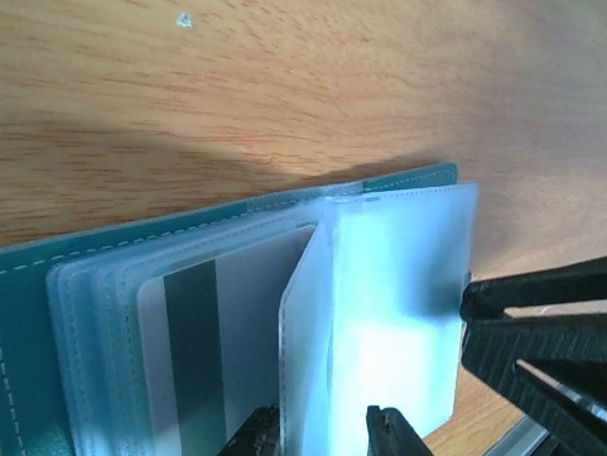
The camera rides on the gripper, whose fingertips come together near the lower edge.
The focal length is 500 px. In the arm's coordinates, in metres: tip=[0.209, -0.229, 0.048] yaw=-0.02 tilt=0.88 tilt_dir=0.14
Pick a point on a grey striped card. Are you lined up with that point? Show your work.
Grey striped card: at (196, 364)
Going straight down, the gripper lands at: (226, 376)
Gap right in the image ~ -0.007 m
Gap up in the image ~ 0.006 m
Image right, in the arm's axes = (cos(yaw), sin(yaw)) = (cos(-0.02), sin(-0.02)) = (1.000, -0.020)
Image up, in the arm's axes = (-sin(yaw), cos(yaw)) = (0.020, 1.000)
Move = gap right * image right + gap up * image up = -0.007 * (1.000, -0.020) + 0.006 * (0.020, 1.000) = (-0.007, 0.006) m
Target = tip + move = (0.209, -0.229) + (-0.007, 0.006) = (0.202, -0.223) m
Length of the move = sqrt((-0.007)**2 + 0.006**2) = 0.009 m
Lined up (within 0.02 m)? 0.009 < 0.02, so yes
